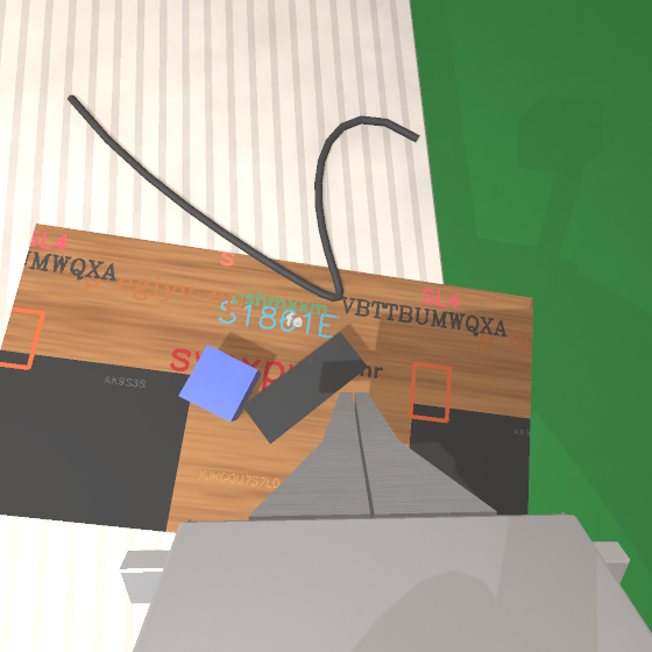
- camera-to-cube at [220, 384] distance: 27.7 cm
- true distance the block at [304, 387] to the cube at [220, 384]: 5.7 cm
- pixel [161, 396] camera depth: 30.8 cm
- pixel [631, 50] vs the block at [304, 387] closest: The block at [304, 387]
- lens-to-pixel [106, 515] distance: 29.0 cm
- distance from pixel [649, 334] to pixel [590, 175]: 49.6 cm
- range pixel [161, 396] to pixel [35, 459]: 9.3 cm
